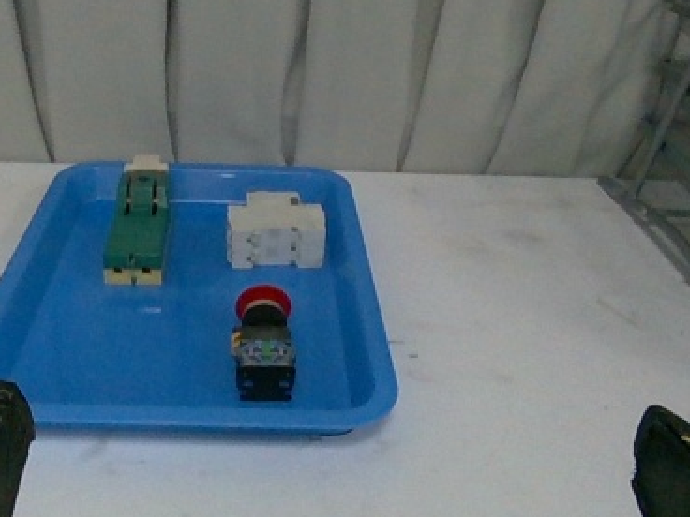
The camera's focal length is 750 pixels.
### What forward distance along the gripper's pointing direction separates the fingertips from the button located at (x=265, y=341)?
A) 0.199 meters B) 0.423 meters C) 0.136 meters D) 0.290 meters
D

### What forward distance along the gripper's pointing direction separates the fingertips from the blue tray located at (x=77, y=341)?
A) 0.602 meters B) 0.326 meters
B

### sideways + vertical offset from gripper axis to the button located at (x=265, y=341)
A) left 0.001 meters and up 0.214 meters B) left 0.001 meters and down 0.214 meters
B

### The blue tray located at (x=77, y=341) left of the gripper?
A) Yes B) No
A

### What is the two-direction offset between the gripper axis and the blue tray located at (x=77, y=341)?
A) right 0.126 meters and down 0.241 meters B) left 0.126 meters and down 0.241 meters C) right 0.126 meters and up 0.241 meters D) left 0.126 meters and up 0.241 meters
B

